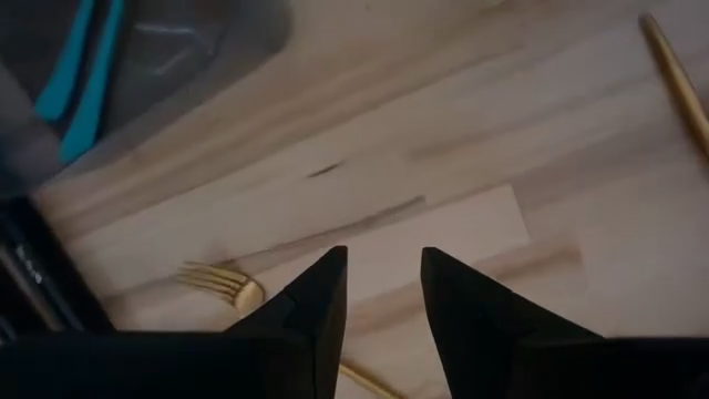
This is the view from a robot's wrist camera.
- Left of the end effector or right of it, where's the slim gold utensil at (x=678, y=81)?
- Right.
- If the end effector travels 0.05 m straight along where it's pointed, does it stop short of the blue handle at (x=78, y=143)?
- Yes.
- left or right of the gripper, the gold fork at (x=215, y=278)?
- Left.
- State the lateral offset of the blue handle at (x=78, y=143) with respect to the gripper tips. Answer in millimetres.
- 193 mm to the left.
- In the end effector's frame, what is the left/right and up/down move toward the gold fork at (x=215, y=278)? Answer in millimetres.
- 110 mm to the left, 81 mm down.
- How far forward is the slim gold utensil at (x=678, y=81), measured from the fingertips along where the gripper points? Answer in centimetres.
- 10.5 cm.
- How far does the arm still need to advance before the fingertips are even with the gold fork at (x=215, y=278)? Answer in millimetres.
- 122 mm.
